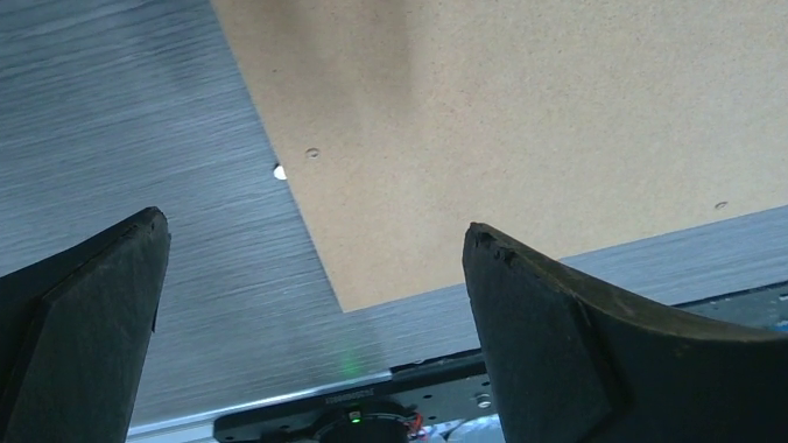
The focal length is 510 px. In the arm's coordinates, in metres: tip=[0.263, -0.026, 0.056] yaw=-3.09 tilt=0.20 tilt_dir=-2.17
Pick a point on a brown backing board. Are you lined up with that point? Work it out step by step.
Brown backing board: at (532, 51)
Spot straight below the gripper: (301, 124)
Error right in the image: about 0.081 m
Error up in the image: about 0.026 m
Image right, in the arm's axes = (cos(yaw), sin(yaw)) = (cos(-3.09), sin(-3.09)) = (-0.999, -0.052)
Image up, in the arm's axes = (-sin(yaw), cos(yaw)) = (0.052, -0.999)
Move = error right * image right + error up * image up = 0.081 * (-0.999, -0.052) + 0.026 * (0.052, -0.999) = (-0.080, -0.030) m
Goal = tip + move = (0.263, -0.026) + (-0.080, -0.030) = (0.183, -0.056) m
Distance to move = sqrt((-0.080)^2 + (-0.030)^2) = 0.085 m
Lined up (within 0.02 m)? 0.085 >= 0.02, so no
